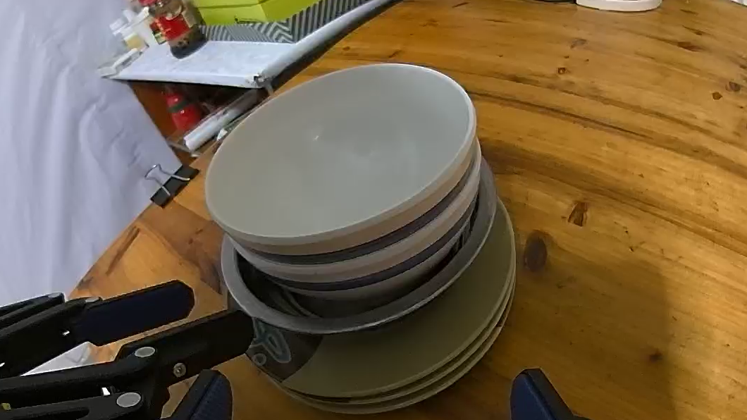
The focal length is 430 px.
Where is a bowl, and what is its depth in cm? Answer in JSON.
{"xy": [340, 160], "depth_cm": 18.3}
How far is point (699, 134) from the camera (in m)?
0.236
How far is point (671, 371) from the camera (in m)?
0.160
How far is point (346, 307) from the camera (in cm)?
16.0
